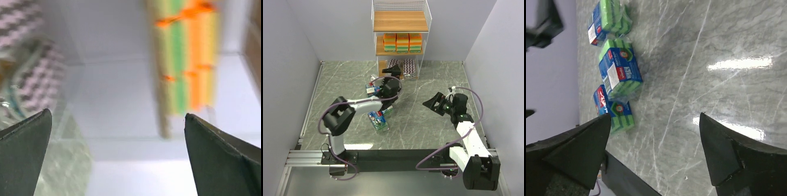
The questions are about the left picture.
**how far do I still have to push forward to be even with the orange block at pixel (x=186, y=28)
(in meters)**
0.132m more.

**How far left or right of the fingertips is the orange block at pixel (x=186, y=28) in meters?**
0.070m right, approximately.

